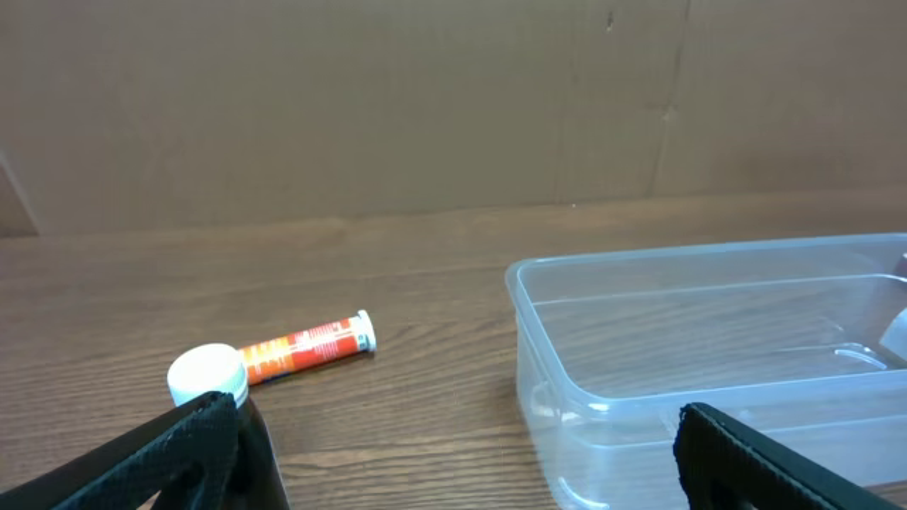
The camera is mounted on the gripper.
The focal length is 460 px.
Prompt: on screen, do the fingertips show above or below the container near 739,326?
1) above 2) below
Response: 2) below

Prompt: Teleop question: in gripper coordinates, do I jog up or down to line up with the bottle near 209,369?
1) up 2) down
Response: 2) down

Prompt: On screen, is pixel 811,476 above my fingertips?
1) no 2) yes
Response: 1) no

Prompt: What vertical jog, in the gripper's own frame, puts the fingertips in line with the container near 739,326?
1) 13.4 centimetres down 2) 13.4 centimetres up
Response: 1) 13.4 centimetres down

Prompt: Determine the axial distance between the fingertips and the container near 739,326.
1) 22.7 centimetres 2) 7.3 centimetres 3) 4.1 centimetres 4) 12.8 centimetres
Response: 1) 22.7 centimetres

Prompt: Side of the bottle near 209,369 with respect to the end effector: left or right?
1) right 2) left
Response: 2) left

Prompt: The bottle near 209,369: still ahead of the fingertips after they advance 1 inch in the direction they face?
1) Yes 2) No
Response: 1) Yes

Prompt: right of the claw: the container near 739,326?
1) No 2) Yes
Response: 2) Yes

